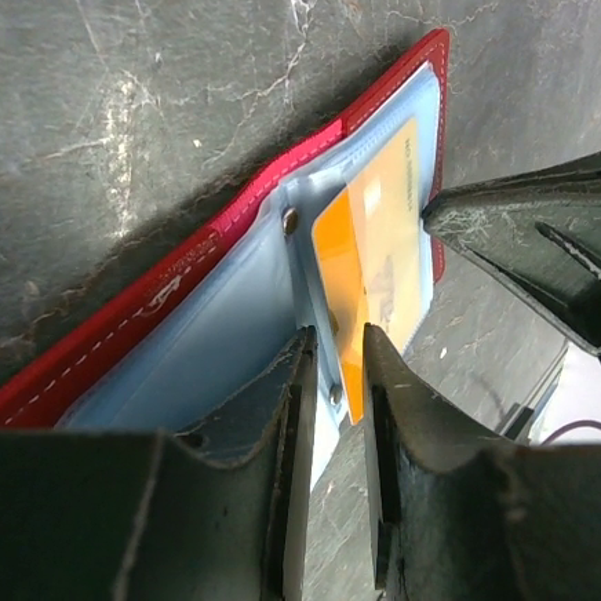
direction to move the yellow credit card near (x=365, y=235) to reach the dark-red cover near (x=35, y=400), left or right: left
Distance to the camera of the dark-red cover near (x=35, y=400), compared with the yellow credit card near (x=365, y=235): closer.
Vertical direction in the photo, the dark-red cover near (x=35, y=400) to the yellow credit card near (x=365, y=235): up.
